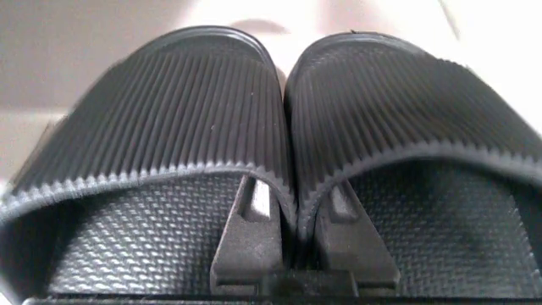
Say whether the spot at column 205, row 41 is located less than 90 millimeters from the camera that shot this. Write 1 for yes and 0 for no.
0
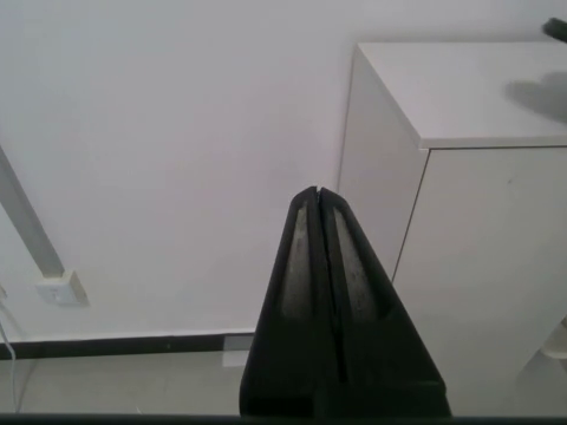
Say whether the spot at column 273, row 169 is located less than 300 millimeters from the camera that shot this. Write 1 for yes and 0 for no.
0
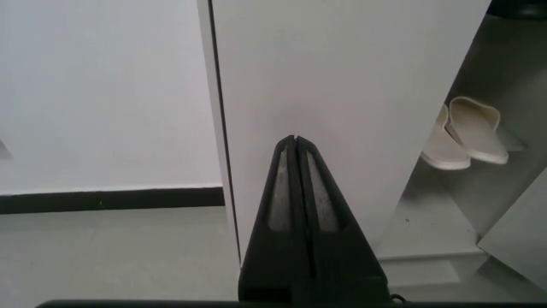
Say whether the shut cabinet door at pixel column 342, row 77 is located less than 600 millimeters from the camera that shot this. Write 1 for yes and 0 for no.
1
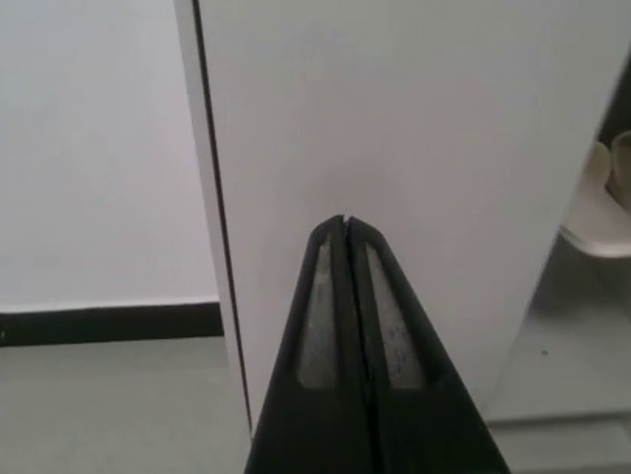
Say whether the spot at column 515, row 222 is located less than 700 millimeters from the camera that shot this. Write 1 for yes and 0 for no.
1
